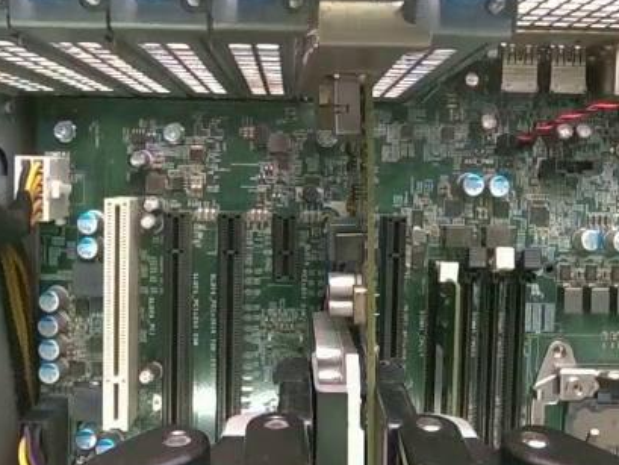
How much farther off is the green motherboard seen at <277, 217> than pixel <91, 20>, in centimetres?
10.4
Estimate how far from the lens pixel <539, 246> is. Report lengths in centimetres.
23.3
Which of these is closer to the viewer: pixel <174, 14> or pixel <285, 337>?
pixel <174, 14>
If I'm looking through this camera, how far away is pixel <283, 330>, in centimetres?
23.4
